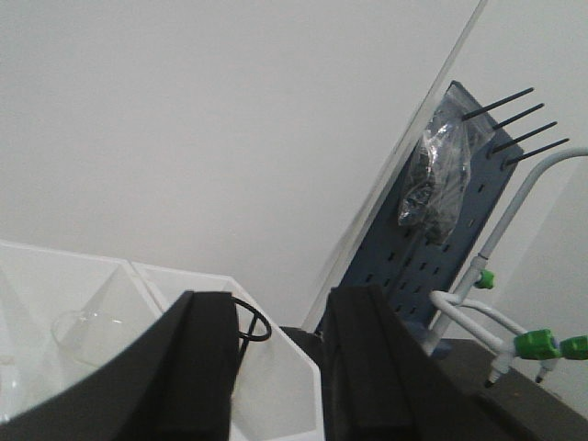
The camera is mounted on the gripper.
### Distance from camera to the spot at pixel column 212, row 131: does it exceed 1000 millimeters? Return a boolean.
False

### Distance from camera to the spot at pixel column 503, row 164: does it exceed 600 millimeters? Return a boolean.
True

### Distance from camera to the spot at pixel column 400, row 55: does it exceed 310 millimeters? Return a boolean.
True

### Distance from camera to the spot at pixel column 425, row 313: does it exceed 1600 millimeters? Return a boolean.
False

